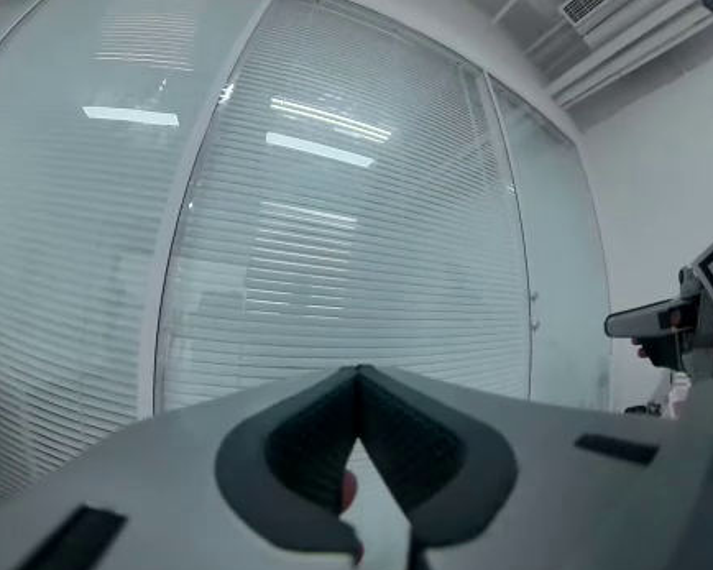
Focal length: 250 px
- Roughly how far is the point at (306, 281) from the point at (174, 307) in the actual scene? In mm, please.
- 243 mm
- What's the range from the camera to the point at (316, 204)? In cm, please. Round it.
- The camera is 48 cm from the point at (316, 204).
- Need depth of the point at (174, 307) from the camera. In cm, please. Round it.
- Looks like 37 cm.
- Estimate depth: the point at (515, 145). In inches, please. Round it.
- 33 in from the camera.
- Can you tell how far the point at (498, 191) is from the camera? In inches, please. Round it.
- Maybe 29 in.
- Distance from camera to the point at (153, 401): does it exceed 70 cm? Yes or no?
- No
